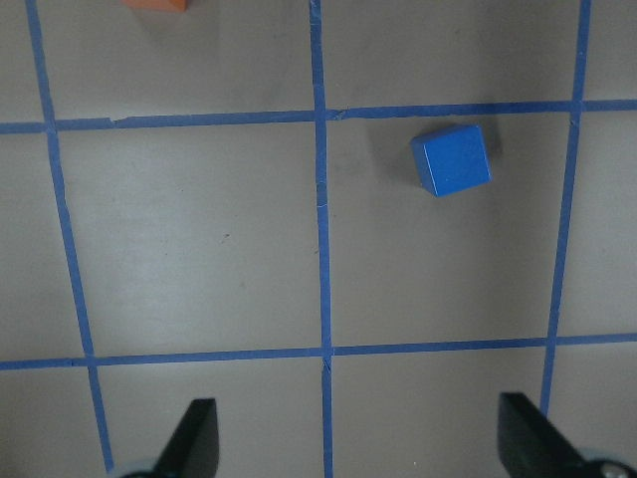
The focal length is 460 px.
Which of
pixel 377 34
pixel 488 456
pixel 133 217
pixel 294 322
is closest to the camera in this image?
pixel 377 34

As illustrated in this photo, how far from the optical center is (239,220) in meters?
0.446

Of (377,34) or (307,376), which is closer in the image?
(377,34)

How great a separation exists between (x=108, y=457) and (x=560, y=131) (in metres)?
0.584

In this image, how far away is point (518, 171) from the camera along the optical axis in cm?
44.2

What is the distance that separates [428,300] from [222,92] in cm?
28.6

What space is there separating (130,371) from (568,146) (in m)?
0.495

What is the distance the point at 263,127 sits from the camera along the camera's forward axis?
425 mm

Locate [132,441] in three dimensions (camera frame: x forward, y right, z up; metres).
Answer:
(0.507, -0.212, -0.228)

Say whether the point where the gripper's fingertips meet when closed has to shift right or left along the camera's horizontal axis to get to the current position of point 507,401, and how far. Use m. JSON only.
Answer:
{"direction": "right", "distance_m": 0.044}

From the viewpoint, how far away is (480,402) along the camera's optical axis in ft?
1.661

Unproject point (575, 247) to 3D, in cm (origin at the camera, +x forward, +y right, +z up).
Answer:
(46.3, 25.4, -1.2)

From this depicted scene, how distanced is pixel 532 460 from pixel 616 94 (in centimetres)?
42.0

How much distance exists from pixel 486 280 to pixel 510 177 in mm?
106

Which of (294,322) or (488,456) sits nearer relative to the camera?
(294,322)

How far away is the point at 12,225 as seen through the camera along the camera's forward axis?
44.1 centimetres

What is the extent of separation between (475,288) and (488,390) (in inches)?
4.82

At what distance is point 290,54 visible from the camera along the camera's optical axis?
1.344 ft

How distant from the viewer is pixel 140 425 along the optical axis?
0.502 metres

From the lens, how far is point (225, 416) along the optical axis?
1.646 feet

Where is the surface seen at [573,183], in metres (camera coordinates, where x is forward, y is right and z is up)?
(0.447, 0.242, 0.051)

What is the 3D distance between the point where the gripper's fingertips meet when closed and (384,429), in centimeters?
38.9

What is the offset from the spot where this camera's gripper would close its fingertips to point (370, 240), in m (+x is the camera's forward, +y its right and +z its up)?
(0.296, 0.035, 0.055)

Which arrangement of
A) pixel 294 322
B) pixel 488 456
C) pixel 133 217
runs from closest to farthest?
pixel 133 217
pixel 294 322
pixel 488 456

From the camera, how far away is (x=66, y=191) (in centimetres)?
43.4

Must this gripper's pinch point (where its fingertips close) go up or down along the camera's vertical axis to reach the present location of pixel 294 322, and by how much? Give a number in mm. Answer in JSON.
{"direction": "down", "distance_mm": 29}

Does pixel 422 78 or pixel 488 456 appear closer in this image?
pixel 422 78
